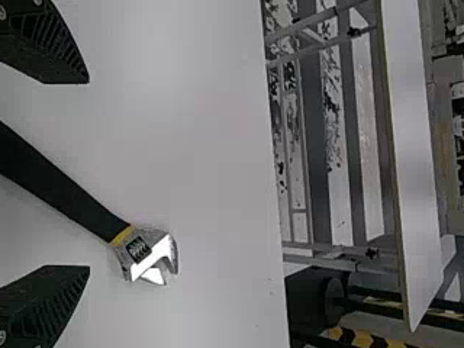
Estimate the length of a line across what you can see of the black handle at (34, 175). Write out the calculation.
Physical span ≈ 2.3 cm
Edges: (25, 188), (46, 158)
Span in the image = √((46 - 25)² + (188 - 158)²) = 37 px
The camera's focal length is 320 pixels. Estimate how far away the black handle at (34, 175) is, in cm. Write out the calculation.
Depth = focal length · physical span / span in the image = 320 · 2.3 / 37 = 19.9 cm
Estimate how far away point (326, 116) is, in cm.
239.2
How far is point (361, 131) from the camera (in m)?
2.914
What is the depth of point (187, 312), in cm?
29.6
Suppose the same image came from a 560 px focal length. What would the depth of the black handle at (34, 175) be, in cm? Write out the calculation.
Depth = focal length · physical span / span in the image = 560 · 2.3 / 37 = 34.8 cm
